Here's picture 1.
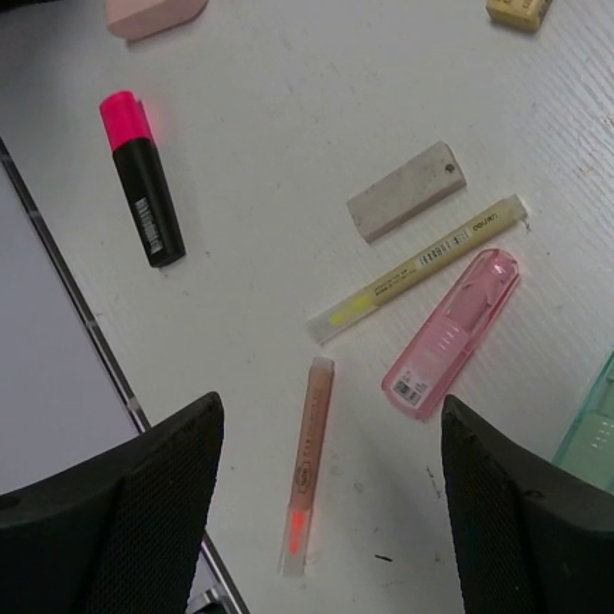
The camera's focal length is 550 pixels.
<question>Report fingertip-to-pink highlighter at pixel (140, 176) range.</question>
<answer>23.9 cm</answer>
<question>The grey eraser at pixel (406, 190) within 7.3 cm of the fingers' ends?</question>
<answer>nope</answer>
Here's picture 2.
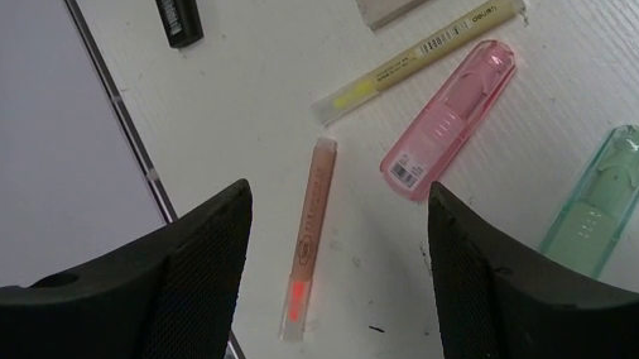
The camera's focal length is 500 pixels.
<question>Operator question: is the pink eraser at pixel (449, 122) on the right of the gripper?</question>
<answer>yep</answer>
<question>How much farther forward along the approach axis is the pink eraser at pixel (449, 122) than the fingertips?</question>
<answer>6.9 cm</answer>
